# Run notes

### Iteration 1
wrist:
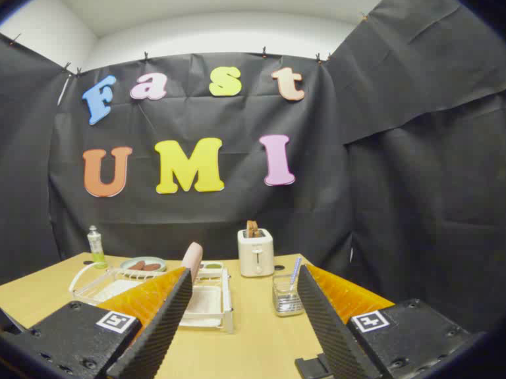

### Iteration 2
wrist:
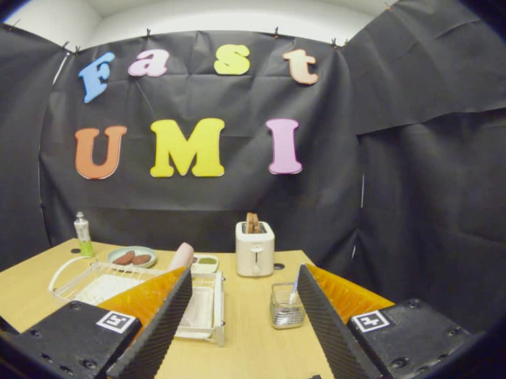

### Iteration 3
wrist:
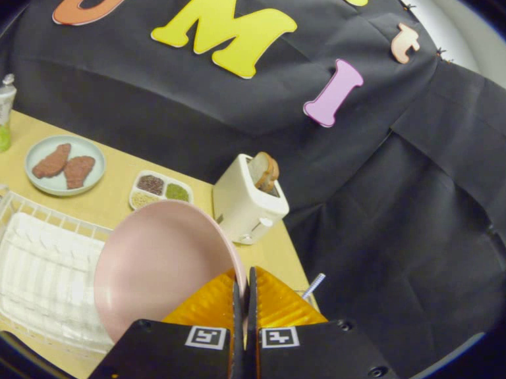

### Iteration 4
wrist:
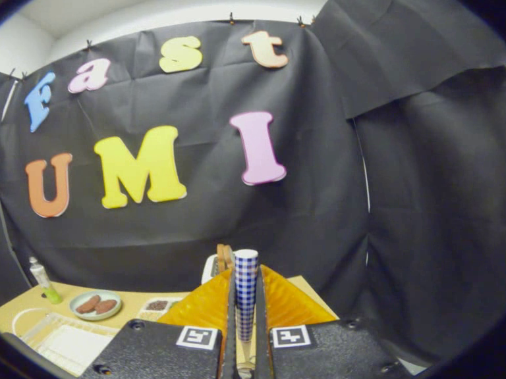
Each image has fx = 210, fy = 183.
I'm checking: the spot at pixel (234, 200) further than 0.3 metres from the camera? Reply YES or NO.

YES

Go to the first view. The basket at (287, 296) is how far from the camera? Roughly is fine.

I'd estimate 0.44 metres.

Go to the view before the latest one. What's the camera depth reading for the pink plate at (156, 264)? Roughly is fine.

0.20 metres or so.

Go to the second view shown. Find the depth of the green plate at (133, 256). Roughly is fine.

Looks like 0.69 metres.

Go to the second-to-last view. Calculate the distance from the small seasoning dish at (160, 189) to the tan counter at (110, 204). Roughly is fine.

Estimated: 0.17 metres.

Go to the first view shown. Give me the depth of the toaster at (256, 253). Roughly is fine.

About 0.71 metres from the camera.

